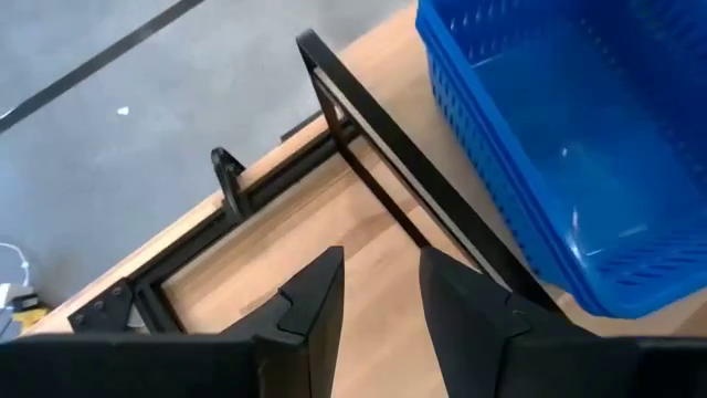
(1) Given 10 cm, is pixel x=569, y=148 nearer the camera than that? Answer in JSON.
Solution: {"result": false}
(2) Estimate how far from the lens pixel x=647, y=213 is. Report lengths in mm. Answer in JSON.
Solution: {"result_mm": 196}
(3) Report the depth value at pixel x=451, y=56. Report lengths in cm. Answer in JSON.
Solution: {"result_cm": 16}
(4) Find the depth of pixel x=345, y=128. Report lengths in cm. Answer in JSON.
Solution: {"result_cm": 34}
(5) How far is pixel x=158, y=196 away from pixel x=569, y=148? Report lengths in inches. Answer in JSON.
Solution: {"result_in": 54}
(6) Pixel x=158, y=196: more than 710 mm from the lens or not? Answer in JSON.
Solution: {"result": true}
